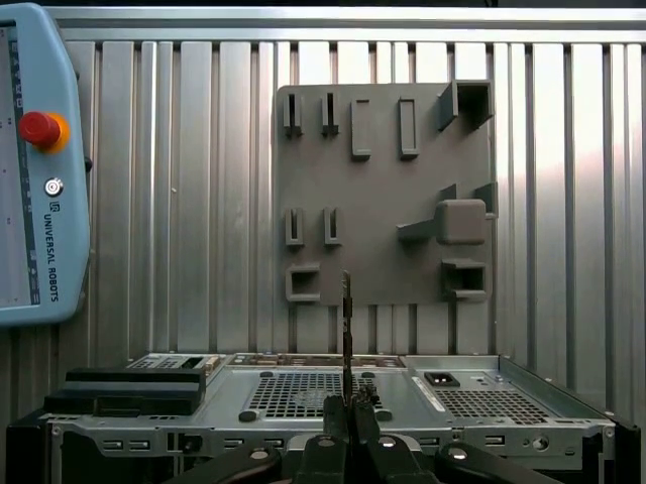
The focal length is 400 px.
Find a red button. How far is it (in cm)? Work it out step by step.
Position in the image: (38, 128)
Edges: (32, 143), (46, 114)
Span in the image = √((46 − 32)² + (143 − 114)²) = 32 px
True span ≈ 2.8 cm
Distance = focal length × true span / span in the image = 400 × 2.8 / 32 = 35.0 cm
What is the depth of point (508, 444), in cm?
22.6
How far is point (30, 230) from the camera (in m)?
0.363
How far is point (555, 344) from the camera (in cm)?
39.4
